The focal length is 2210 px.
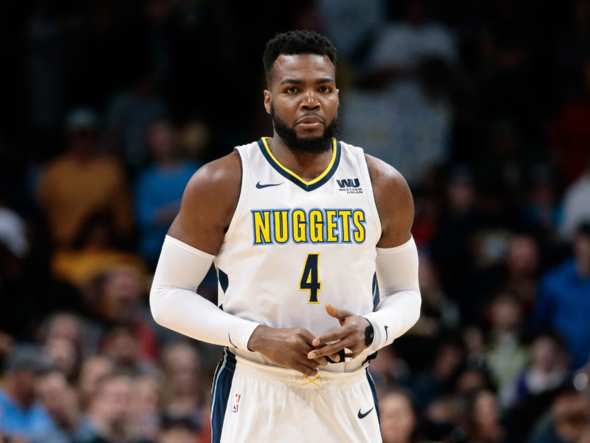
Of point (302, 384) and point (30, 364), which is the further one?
point (30, 364)

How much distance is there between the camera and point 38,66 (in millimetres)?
24212

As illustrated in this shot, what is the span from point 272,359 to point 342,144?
136 cm

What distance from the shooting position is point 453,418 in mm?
17106

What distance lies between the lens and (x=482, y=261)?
21.6 metres

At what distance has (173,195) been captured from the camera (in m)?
22.3

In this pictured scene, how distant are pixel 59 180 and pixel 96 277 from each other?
2.09 meters

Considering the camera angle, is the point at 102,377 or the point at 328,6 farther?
the point at 328,6

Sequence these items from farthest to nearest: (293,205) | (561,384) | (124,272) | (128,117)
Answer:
1. (128,117)
2. (124,272)
3. (561,384)
4. (293,205)

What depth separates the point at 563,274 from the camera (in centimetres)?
2005

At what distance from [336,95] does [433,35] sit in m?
14.6

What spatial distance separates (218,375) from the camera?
9462 millimetres

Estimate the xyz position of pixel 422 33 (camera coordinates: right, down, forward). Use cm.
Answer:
(136, -200, 2356)

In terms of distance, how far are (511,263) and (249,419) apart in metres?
12.3

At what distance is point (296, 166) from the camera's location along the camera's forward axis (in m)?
9.20

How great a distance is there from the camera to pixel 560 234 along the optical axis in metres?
21.8

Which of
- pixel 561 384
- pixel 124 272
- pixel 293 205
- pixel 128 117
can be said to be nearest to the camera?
pixel 293 205

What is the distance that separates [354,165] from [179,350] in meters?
9.30

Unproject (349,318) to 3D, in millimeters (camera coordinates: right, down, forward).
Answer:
(214, 379, 8648)

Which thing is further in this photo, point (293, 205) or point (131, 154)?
point (131, 154)

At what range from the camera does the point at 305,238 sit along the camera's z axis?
29.2 ft

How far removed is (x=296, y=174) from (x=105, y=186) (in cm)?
1336

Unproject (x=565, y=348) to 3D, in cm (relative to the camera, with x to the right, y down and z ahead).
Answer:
(228, 107, 1865)
